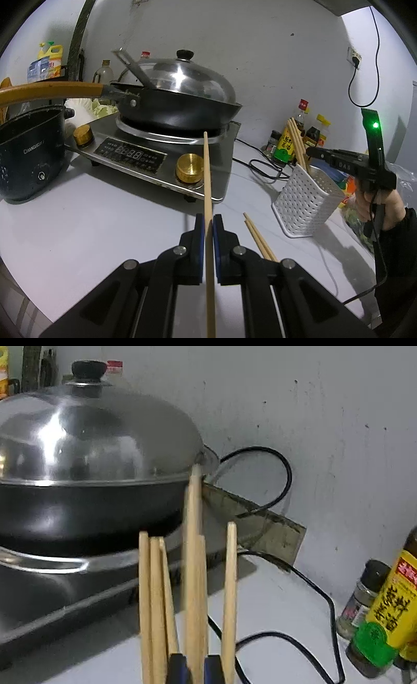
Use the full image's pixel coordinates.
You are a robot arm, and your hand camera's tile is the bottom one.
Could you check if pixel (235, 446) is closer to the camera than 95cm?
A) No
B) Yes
B
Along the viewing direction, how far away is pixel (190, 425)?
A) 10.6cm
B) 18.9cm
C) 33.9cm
C
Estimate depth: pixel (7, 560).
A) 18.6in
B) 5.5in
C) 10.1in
C
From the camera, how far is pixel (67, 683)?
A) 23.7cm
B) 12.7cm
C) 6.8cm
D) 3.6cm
A
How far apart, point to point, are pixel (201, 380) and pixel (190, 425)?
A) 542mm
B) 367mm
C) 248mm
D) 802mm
C
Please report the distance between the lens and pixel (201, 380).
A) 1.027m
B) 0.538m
B
